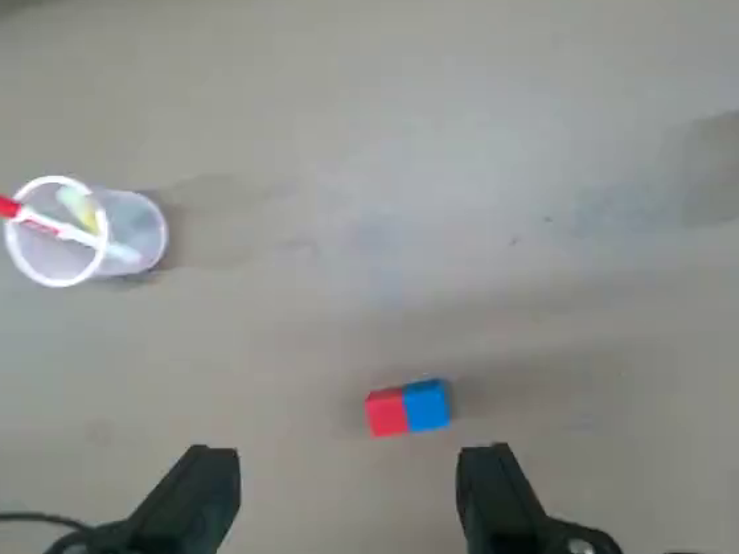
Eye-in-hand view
Operator: Let me know the depth of the blue block. (in millimetres) Tell me briefly.
Robot: The camera depth at the blue block is 451 mm.
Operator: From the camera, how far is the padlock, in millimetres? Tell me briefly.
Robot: There isn't a padlock in this view.
Operator: Along the viewing direction, how far away is the spot at column 517, row 168, in millimetres? Use a full sentence.
Robot: The distance between the lens and the spot at column 517, row 168 is 458 mm.
